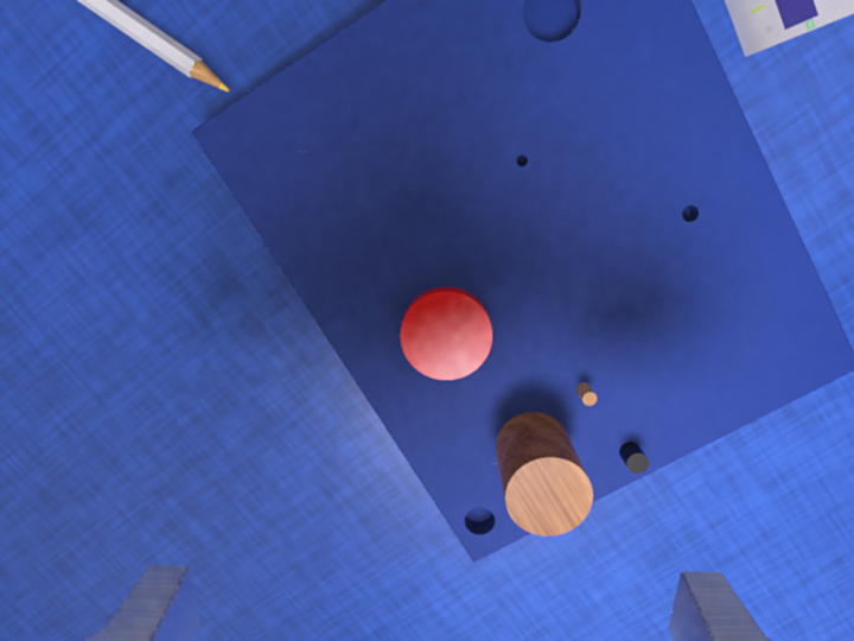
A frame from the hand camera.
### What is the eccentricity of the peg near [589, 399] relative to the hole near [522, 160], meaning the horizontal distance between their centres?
92 mm.

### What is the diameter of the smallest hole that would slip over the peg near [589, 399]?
5 mm.

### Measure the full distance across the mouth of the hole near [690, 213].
6 mm.

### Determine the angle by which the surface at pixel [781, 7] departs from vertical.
0 deg.

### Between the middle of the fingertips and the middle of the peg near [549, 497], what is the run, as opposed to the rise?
41 mm.

